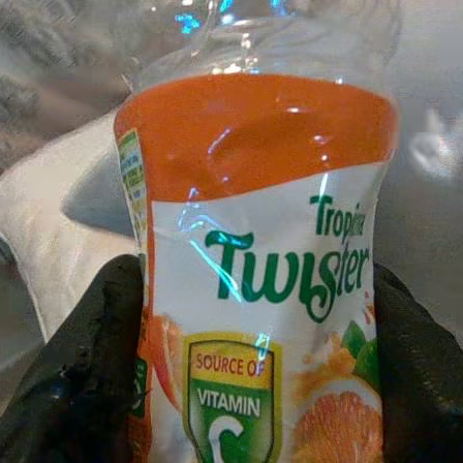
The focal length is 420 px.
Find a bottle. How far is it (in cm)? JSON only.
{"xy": [256, 126], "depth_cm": 6.3}
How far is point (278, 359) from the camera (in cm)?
6.2
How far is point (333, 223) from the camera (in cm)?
6.5
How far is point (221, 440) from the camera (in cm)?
6.2
